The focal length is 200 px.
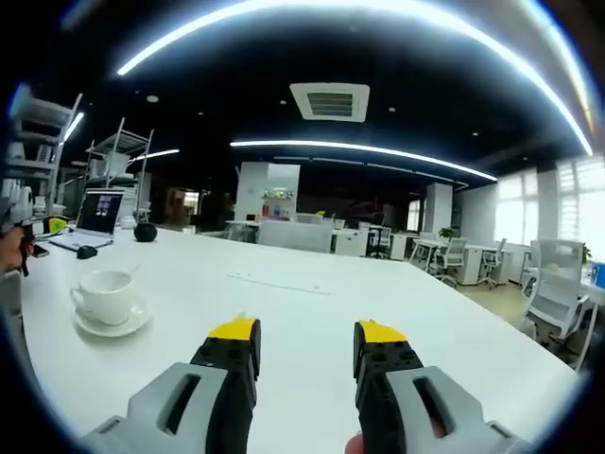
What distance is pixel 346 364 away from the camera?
228 mm

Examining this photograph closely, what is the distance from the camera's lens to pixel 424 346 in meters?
0.258

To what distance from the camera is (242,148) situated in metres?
4.515

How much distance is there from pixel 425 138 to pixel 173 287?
12.295 ft

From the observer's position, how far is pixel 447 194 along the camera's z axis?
477.0 cm

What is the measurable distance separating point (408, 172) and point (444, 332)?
218.84 inches

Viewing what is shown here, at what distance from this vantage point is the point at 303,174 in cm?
519.8

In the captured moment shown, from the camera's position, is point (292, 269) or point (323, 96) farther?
point (323, 96)

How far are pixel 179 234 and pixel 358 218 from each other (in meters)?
4.618

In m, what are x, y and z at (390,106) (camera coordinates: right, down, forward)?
(1.143, -1.659, 2.147)

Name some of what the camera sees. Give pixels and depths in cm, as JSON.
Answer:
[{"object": "table", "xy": [312, 303], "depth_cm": 44.2}]

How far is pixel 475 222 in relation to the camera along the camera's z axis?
384.0 centimetres

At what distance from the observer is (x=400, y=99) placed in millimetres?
1943

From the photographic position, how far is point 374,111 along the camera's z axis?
2359 millimetres

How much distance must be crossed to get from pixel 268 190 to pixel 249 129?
141.9 cm

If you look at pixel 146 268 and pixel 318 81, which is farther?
pixel 318 81

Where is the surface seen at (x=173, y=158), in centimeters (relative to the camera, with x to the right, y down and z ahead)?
(-381.7, -203.3, 454.2)

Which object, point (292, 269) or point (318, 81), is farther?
point (318, 81)
